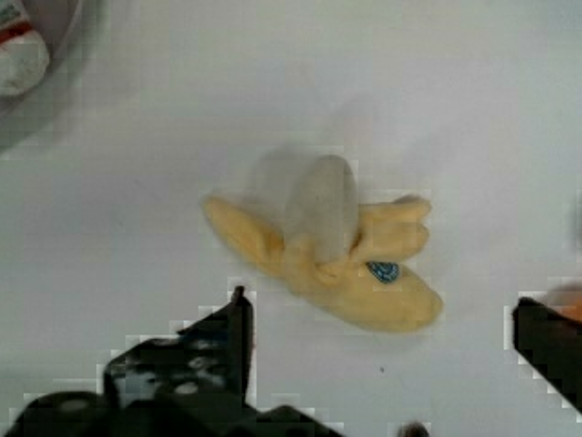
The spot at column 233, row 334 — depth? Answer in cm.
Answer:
12.7 centimeters from the camera.
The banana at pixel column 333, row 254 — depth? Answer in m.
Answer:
I'd estimate 0.278 meters.
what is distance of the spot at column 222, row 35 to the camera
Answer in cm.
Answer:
Estimated at 31.8 centimeters.
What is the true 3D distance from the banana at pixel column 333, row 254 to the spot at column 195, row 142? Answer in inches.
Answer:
4.1 inches
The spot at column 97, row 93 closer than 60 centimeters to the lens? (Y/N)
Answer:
Y
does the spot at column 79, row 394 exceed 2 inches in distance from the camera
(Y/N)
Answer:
Y
